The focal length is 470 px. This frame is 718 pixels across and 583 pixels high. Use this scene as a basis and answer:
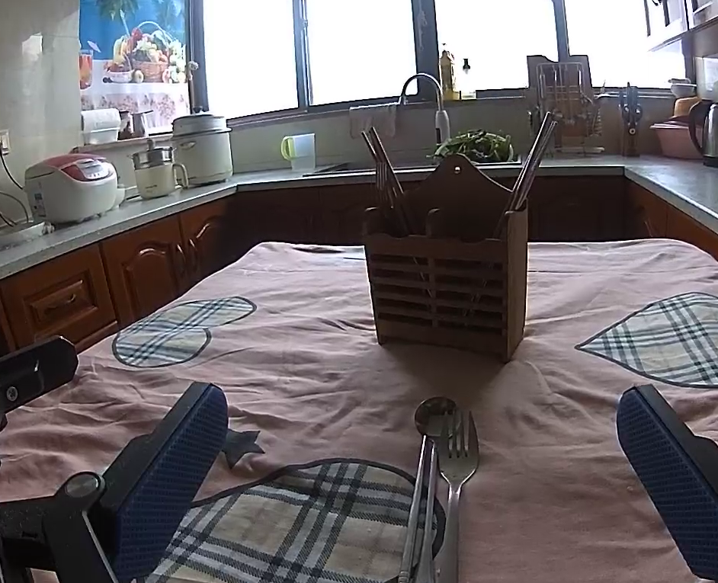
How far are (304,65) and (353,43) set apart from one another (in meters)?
0.29

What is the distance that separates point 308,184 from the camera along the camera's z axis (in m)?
1.67

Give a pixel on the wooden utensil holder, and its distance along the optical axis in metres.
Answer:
[444,287], 0.429 metres

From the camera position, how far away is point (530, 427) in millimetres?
317

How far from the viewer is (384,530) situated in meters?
0.25

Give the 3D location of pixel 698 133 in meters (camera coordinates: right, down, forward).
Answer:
(1.155, -0.527, 1.235)

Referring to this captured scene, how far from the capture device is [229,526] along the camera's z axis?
0.859 ft

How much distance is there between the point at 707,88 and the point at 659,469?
88.13 inches

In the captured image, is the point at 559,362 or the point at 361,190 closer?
the point at 559,362

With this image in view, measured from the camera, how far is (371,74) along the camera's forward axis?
7.220 ft

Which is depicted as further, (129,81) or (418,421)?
(129,81)

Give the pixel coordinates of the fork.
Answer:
(449,552)

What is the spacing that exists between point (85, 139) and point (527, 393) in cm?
193.8

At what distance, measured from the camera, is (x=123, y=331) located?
57.9 centimetres

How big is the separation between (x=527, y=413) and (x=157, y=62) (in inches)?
99.96

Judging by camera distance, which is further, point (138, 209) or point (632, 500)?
point (138, 209)

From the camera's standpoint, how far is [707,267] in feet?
1.70

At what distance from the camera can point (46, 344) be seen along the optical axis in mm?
150

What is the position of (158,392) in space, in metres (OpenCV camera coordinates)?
(-0.197, 0.100, 0.422)
